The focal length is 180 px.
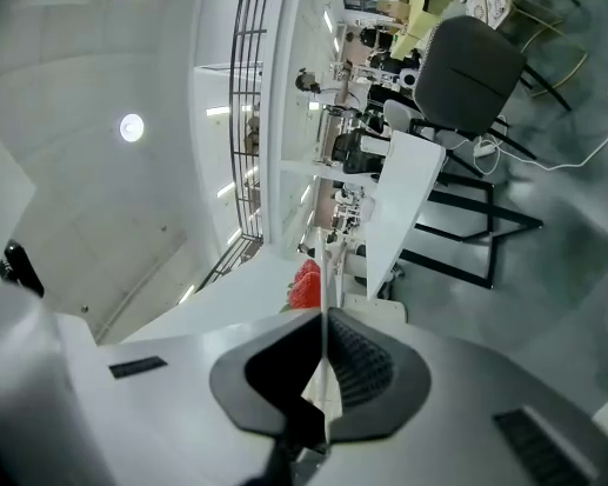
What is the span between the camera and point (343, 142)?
1.567 m

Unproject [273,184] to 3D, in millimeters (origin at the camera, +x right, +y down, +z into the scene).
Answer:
(-749, -1390, 4076)

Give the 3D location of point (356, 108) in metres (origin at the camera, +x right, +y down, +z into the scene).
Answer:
(0.628, -1.659, 1.763)

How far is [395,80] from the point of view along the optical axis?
2.068 meters

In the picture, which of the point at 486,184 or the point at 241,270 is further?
the point at 241,270

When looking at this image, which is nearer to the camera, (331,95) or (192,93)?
(331,95)

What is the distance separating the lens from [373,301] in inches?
70.34

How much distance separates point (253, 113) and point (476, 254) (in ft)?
14.687

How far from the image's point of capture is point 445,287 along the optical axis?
118.8 centimetres

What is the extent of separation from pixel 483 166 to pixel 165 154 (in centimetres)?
623.7

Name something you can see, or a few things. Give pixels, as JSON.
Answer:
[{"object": "plate", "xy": [323, 274]}]

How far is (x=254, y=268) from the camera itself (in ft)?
8.973

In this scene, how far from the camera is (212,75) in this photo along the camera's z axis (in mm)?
3881

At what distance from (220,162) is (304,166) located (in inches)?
171.57

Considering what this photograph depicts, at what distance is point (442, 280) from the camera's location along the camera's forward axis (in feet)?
4.081

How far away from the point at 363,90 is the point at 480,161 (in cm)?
155.9

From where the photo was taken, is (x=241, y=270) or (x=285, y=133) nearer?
(x=241, y=270)

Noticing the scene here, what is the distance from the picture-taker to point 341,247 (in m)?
2.482
